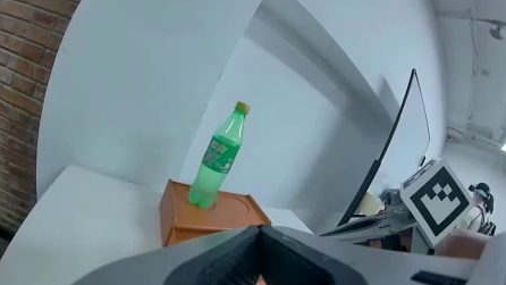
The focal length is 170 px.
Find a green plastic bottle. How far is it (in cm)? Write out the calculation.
Pixel: (226, 141)
Opposite edges: (208, 148), (232, 160)
Size in pixels = √((232 - 208)² + (160 - 148)²) = 27 px
Real size ≈ 5.3 cm
Depth = focal length × real size / size in pixels = 170 × 5.3 / 27 = 33.4 cm
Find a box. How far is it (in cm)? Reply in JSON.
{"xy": [183, 221], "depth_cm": 28.2}
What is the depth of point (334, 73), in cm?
81.5
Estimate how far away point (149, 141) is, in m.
0.393
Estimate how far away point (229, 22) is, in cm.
38.1
